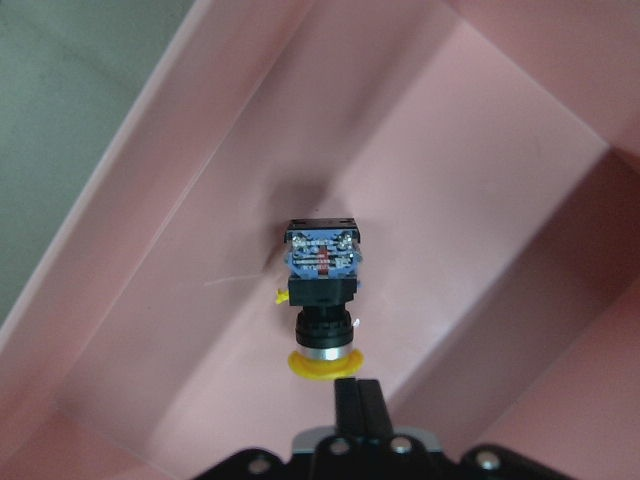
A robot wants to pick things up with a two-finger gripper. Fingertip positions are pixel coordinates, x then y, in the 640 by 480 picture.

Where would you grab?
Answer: [[270, 290], [376, 288]]

